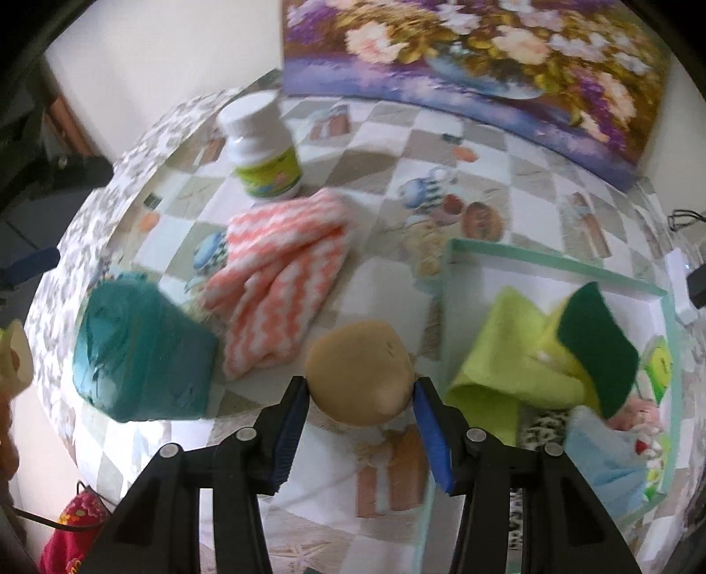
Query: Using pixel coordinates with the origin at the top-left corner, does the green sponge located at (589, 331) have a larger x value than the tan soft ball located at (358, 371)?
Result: yes
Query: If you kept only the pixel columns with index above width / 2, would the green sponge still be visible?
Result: yes
